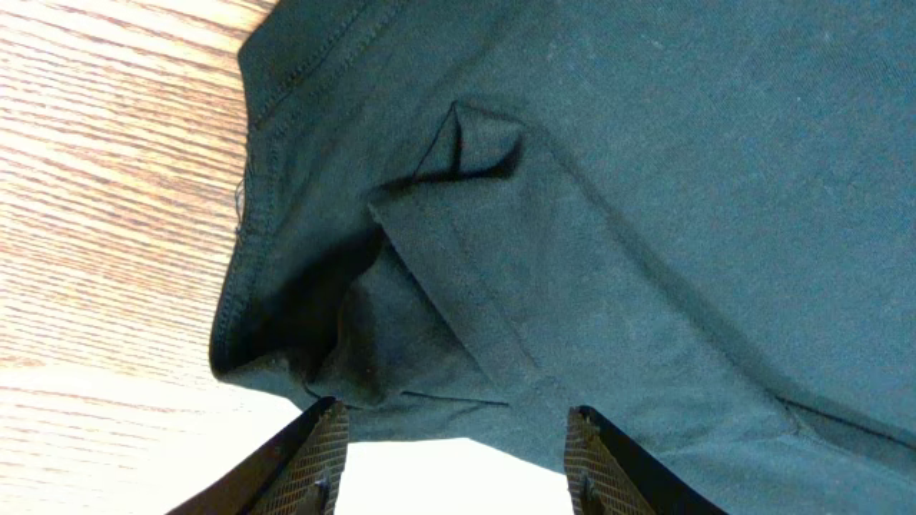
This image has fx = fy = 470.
For a straight-on approach to the shirt seen at x=646, y=215, shift the end effector 7 cm right and 1 cm up.
In the pointing direction, the distance still to close between the jaws and the shirt seen at x=646, y=215 is 9 cm.
